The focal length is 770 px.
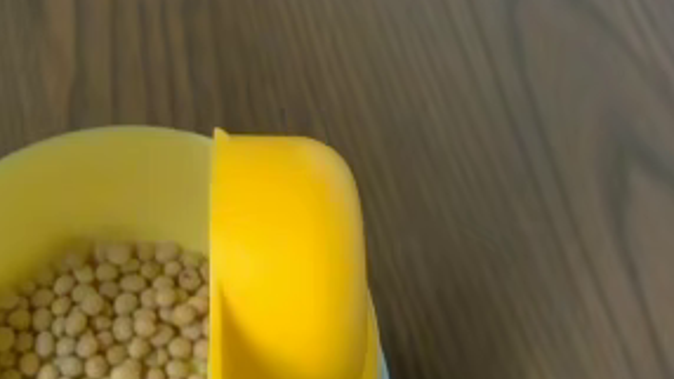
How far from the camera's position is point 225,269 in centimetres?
13.8

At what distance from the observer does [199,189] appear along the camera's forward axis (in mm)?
219

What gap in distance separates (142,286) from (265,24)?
0.172m

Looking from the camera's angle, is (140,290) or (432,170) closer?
(140,290)

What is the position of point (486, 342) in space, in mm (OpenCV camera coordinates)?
(56, 59, 302)

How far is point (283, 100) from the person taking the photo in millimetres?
338

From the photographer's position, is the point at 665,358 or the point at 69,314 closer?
the point at 69,314

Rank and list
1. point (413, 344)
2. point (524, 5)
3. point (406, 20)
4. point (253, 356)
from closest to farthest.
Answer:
point (253, 356), point (413, 344), point (406, 20), point (524, 5)

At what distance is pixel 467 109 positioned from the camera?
0.363m

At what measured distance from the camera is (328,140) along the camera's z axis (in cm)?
33.2

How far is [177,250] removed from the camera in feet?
0.765

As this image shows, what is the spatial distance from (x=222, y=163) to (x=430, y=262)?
0.176m

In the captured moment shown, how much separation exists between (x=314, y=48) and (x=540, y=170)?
113 millimetres

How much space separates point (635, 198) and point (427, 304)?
11.7 cm

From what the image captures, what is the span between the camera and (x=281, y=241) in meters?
0.142

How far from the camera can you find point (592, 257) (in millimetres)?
337

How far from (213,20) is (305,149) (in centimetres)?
21.1

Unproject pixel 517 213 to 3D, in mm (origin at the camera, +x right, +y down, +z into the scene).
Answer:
(74, 11, 339)

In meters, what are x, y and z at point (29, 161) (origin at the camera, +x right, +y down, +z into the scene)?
(-0.082, -0.008, 0.197)

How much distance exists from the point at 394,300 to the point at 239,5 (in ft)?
0.511

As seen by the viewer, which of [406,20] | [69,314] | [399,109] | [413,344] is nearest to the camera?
[69,314]

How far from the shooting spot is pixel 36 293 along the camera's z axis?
0.702ft

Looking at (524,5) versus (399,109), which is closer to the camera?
(399,109)
